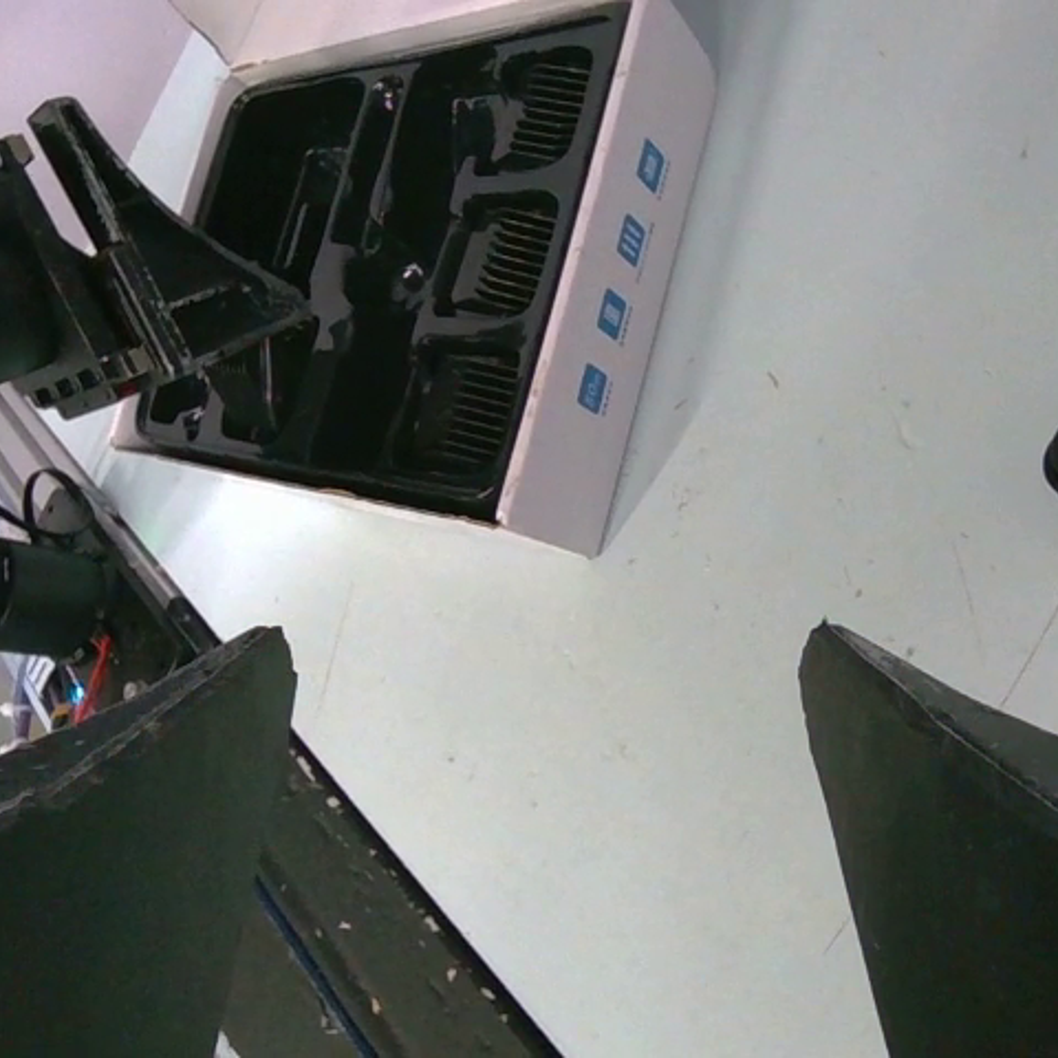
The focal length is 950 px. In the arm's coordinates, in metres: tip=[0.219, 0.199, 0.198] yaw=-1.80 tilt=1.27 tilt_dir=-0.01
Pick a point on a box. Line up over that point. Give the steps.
Box: pixel (545, 505)
Spot straight below the gripper: (889, 741)
Offset right in the picture ≈ -0.098 m
Offset up in the picture ≈ 0.084 m
Picture right, in the arm's axes = (cos(yaw), sin(yaw)) = (cos(-1.80), sin(-1.80)) = (-0.227, -0.974)
Picture up, in the arm's axes = (-sin(yaw), cos(yaw)) = (0.974, -0.227)
Move = offset right · picture right + offset up · picture up = -0.098 · (-0.227, -0.974) + 0.084 · (0.974, -0.227) = (0.104, 0.076) m
New position = tip + move = (0.219, 0.199) + (0.104, 0.076) = (0.323, 0.275) m
Length of the move = √(0.104² + 0.076²) = 0.129 m
Lined up before moving (within 0.02 m)? 0.129 ≥ 0.02, so no
